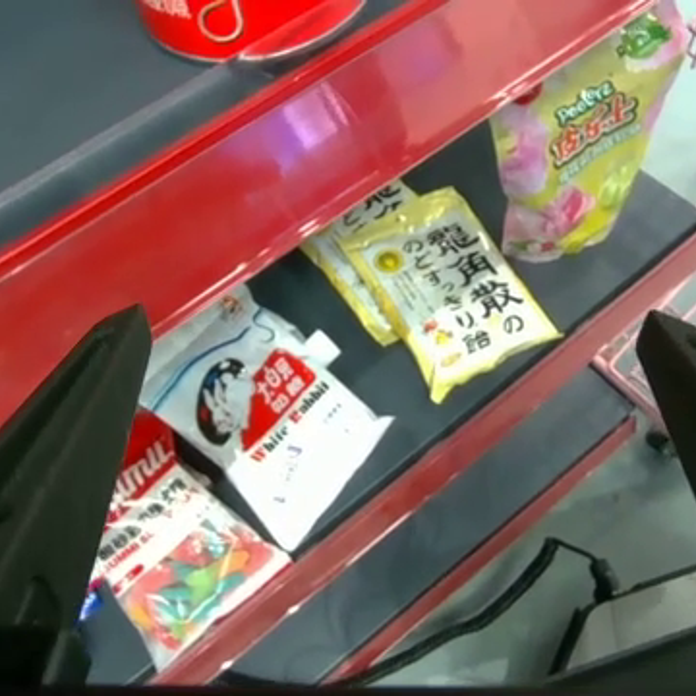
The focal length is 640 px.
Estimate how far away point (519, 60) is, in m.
0.197
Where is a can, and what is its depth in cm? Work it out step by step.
Location: (211, 29)
Edges: (149, 30), (335, 30)
Apparent size = 335 − 149 = 186 px
True size ≈ 4.8 cm
Distance = focal length × true size / apparent size = 640 × 4.8 / 186 = 16.5 cm
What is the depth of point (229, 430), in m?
0.525
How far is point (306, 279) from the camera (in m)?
0.633
